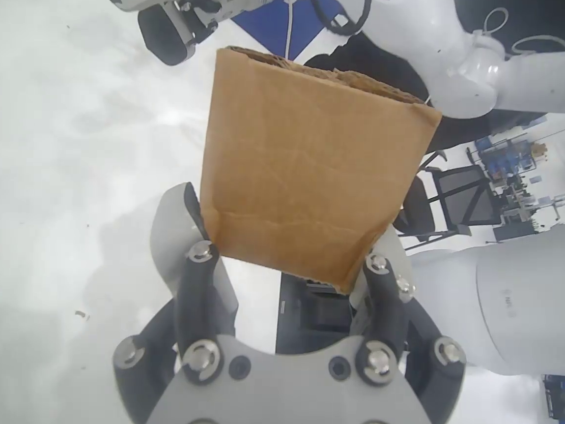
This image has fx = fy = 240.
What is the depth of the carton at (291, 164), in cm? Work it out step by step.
Actual size ~ 7.7 cm
Edge pixels: (205, 137), (402, 200)
Apparent size = sqrt((402 - 205)**2 + (200 - 137)**2) = 207 px
Depth = focal length * actual size / apparent size = 240 * 7.7 / 207 = 8.9 cm
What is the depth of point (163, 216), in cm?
9.5
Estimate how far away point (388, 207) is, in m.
0.090
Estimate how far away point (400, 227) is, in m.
1.781
